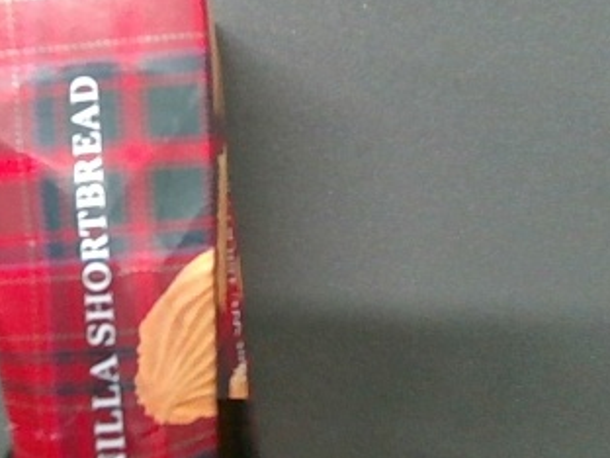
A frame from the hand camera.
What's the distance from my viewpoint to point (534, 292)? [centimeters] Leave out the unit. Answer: 22.7
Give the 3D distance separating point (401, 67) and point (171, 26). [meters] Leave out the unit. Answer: 0.121
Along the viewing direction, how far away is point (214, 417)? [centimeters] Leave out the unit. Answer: 11.6
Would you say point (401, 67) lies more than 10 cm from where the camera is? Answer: yep
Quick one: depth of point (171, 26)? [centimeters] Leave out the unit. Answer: 10.5
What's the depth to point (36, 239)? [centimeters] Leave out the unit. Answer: 10.6
